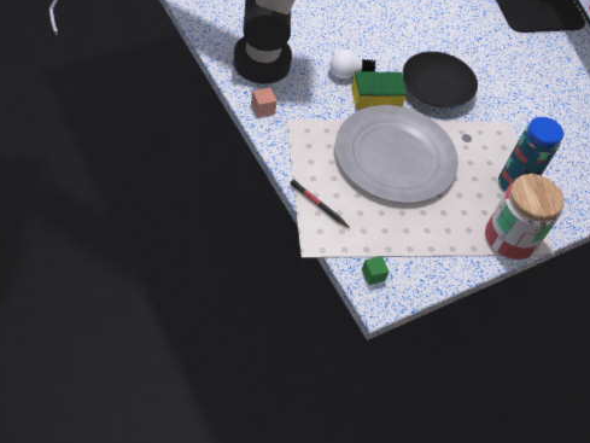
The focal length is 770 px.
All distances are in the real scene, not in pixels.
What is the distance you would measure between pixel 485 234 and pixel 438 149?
0.182m

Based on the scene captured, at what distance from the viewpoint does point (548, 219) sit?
3.780 ft

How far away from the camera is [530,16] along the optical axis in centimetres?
158.6

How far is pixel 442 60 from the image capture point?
1.463 m

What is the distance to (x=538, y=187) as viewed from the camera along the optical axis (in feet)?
3.851

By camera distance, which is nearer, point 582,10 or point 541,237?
point 541,237

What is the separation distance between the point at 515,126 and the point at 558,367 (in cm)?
92.0

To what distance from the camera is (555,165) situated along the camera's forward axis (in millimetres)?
1373

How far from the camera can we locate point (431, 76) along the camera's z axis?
1457 mm

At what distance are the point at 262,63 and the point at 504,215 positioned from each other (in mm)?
506

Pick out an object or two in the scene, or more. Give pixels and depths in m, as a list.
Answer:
- bowl [439,79]: 1.457 m
- plate [396,153]: 1.333 m
- pencil [317,202]: 1.246 m
- block [263,101]: 1.327 m

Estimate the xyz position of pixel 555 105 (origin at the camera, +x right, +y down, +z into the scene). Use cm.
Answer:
(49.1, -21.8, 146.0)

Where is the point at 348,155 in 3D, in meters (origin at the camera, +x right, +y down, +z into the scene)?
(0.090, -0.113, 1.309)

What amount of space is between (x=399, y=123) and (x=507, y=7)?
1.410 feet

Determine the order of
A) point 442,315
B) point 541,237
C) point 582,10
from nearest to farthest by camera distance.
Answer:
point 541,237 < point 582,10 < point 442,315

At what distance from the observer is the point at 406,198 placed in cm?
126.8

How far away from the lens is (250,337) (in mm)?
2016
